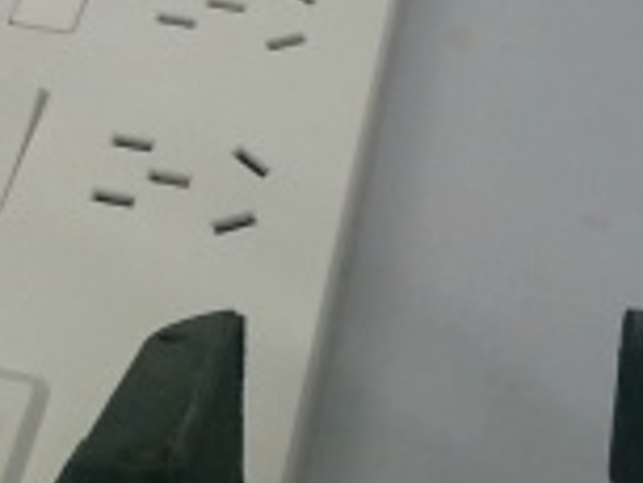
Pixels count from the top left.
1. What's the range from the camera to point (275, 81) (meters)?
0.189
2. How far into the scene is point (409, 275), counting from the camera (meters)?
0.195
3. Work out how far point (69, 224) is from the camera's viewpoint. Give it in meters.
0.171
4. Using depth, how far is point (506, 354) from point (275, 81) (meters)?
0.073
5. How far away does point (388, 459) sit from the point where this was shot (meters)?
0.175
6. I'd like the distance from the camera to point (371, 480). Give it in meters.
0.173
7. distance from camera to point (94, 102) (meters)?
0.185
